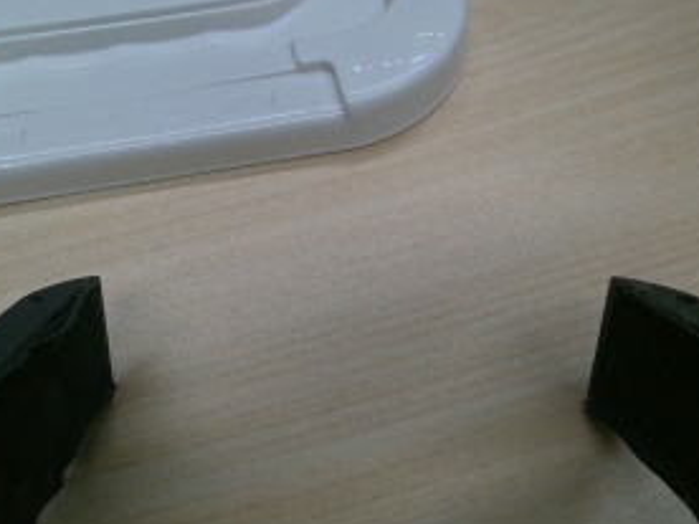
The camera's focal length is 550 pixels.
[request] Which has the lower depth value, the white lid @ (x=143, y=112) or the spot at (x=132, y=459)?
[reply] the spot at (x=132, y=459)
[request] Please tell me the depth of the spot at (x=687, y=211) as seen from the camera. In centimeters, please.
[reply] 12.7 centimeters
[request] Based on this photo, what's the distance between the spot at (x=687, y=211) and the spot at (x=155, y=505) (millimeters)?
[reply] 125 millimeters
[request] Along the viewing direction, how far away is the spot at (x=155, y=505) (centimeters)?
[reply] 9.0 centimeters
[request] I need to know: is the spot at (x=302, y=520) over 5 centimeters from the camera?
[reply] yes
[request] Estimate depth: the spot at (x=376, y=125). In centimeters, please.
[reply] 12.5 centimeters
